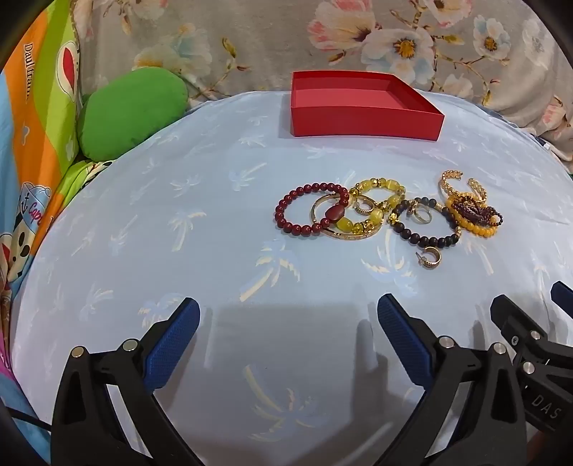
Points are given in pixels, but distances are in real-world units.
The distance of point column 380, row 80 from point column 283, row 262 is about 500 mm.
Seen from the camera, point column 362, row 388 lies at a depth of 92 mm.
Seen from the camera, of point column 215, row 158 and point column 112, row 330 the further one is point column 215, row 158.
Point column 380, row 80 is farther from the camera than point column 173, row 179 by 136 mm.
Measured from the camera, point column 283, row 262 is 156 mm away.
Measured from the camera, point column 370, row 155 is 240 mm away.
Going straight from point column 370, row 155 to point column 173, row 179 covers 253 mm.
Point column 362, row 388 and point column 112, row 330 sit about 181 mm from each other.
